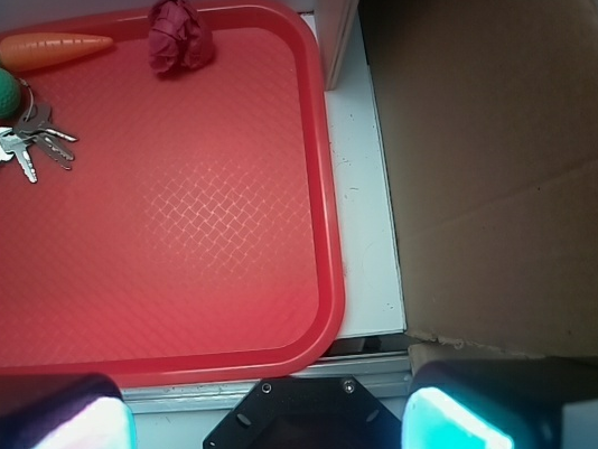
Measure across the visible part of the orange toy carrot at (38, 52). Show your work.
Physical span ≈ 2.8 cm
Endpoints: (36, 32), (40, 67)
Span in pixels = sqrt((40 - 36)^2 + (67 - 32)^2) = 35 px
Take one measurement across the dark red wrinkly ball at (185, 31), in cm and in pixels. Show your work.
Physical span ≈ 4.7 cm
Endpoints: (148, 40), (207, 26)
Span in pixels = sqrt((207 - 148)^2 + (40 - 26)^2) = 61 px
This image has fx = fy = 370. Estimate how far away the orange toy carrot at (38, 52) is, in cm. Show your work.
Distance = focal length * physical span / span in pixels = 370 * 2.8 / 35 = 29.6 cm
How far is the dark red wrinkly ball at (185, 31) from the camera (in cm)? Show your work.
Distance = focal length * physical span / span in pixels = 370 * 4.7 / 61 = 28.5 cm
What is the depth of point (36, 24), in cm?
29.1
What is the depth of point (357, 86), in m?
0.295
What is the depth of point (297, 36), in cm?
28.7
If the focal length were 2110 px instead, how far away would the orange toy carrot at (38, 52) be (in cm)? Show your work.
Distance = focal length * physical span / span in pixels = 2110 * 2.8 / 35 = 168.8 cm
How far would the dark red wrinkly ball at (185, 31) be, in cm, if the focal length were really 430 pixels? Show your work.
Distance = focal length * physical span / span in pixels = 430 * 4.7 / 61 = 33.1 cm
